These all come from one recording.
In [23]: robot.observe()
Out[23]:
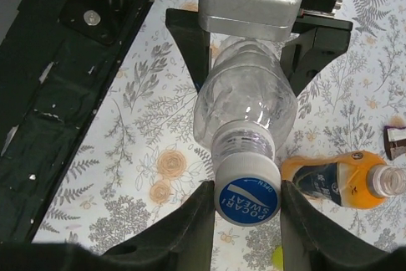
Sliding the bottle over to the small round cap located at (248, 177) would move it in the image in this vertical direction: down.
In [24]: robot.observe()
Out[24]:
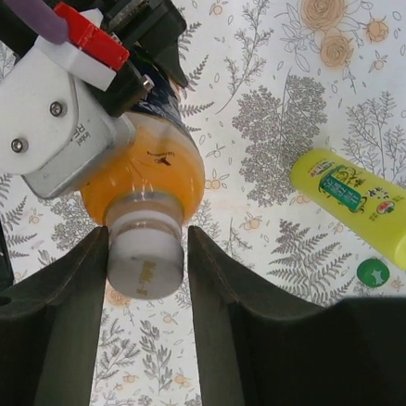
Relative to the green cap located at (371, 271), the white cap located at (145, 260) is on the left in the image.
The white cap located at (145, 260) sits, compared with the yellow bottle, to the left in the photo.
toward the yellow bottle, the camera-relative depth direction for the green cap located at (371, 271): closer
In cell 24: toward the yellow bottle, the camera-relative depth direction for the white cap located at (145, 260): farther
